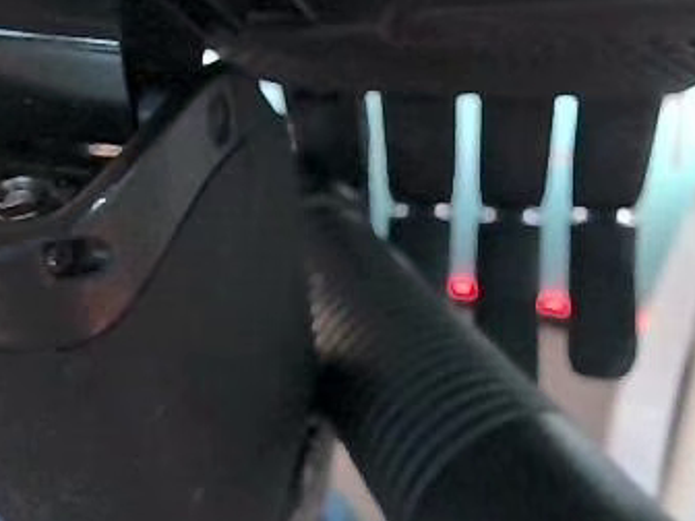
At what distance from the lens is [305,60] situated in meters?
0.08

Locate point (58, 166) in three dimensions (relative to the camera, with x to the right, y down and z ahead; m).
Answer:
(-0.028, -0.009, 0.067)

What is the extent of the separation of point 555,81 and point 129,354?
63 mm

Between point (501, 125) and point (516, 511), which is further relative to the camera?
point (501, 125)

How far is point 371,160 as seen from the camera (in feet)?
0.43

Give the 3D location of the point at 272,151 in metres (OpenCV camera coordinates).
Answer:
(-0.009, -0.013, 0.078)

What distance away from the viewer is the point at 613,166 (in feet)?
0.41

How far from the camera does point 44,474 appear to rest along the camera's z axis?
7.1 cm

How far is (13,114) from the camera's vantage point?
0.07 metres

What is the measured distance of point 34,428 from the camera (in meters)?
0.07

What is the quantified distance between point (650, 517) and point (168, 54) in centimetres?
7.0

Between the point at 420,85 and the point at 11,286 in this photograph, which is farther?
the point at 420,85

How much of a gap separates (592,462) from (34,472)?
0.203 ft

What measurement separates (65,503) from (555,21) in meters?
0.07

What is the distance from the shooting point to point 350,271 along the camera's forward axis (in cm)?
10.1

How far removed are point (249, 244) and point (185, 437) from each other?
2.3 cm

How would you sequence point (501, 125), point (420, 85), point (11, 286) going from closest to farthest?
1. point (11, 286)
2. point (420, 85)
3. point (501, 125)

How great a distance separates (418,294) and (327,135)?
4.3 centimetres

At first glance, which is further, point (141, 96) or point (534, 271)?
point (534, 271)

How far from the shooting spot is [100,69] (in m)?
0.06

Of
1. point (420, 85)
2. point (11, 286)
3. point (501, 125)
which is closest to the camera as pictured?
point (11, 286)

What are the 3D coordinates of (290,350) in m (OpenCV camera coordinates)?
(-0.007, 0.012, 0.083)

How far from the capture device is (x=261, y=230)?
0.08 metres
